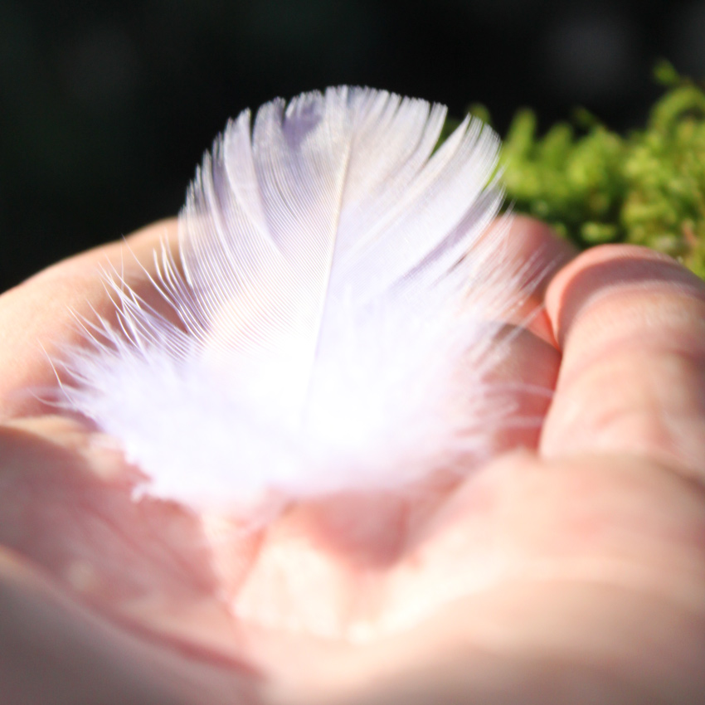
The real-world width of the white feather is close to 5.0 cm.
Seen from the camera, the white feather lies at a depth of 14.8 cm.
